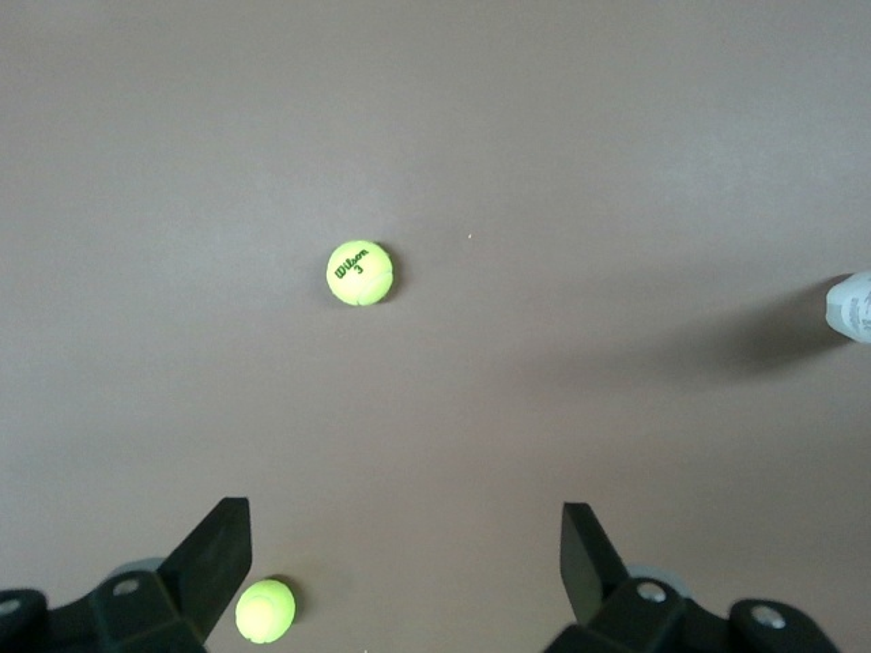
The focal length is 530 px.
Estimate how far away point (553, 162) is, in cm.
56.1
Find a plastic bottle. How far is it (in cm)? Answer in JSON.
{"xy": [848, 299], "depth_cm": 52.4}
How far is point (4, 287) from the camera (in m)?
0.620
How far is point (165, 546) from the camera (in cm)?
65.7
